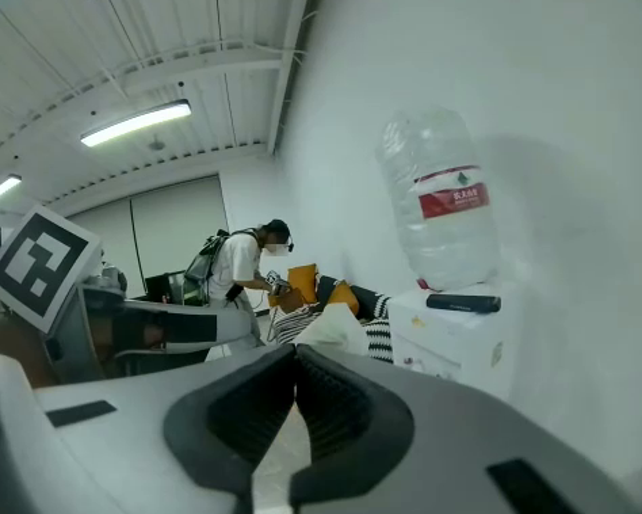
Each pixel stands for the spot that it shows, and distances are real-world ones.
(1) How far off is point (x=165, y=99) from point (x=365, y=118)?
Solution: 2062 mm
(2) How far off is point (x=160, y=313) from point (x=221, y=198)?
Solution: 3471 mm
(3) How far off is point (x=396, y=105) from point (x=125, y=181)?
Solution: 3989 mm
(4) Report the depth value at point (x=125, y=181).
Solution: Estimated at 2397 mm.
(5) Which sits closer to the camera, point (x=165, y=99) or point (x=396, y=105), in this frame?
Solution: Point (x=396, y=105) is closer.
